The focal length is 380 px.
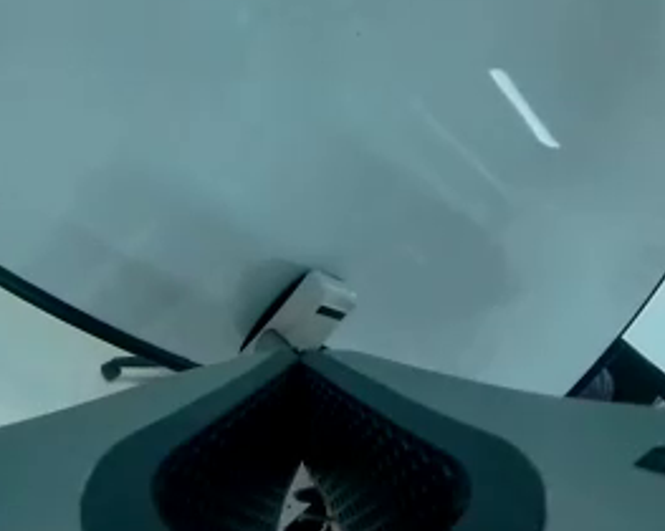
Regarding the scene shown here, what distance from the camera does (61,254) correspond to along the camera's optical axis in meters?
0.28

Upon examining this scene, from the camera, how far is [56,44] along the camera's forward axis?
0.19 meters

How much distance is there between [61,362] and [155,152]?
1235 millimetres

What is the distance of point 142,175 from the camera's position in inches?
10.26

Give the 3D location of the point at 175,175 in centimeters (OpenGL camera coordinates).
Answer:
(-11.8, 6.3, -26.8)

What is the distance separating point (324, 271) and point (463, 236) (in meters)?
0.15

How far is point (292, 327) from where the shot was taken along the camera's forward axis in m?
0.34

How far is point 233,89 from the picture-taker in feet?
0.80

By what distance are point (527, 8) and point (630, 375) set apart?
5.592 ft

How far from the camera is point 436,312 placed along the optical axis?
0.46 meters

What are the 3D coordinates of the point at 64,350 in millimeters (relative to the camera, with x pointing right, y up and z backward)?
(-883, -337, -1169)

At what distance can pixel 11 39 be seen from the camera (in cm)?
17.3

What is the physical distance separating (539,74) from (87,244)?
1.443ft

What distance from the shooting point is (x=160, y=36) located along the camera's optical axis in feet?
0.68

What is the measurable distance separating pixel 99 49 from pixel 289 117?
145 mm

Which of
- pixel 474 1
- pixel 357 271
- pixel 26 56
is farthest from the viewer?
pixel 357 271

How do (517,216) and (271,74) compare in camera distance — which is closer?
(271,74)

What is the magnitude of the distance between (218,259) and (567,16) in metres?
0.41

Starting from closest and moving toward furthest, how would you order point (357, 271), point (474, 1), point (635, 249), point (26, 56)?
1. point (26, 56)
2. point (474, 1)
3. point (357, 271)
4. point (635, 249)

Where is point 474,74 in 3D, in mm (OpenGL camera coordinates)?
(129, 160, -299)

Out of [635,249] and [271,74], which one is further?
[635,249]

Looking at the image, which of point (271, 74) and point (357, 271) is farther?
point (357, 271)

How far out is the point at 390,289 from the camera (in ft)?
1.34
